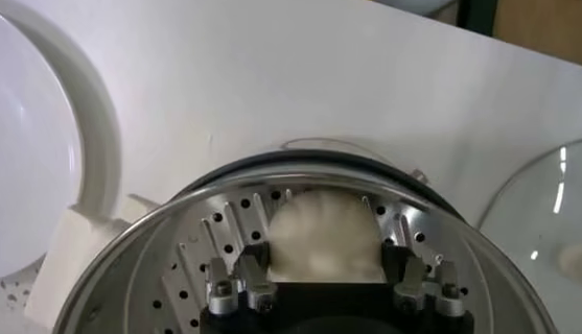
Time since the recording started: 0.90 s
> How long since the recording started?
0.90 s
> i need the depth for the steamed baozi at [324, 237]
8.8 in
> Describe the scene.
A black gripper is at a round, pale bun over a metal steamer with holes in it. The steamer is on a white table, with a white plate to the left and a clear glass lid to the right.
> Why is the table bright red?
It isn't red; it's white.
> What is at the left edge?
A white plate
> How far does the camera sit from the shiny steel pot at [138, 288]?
10.4 in
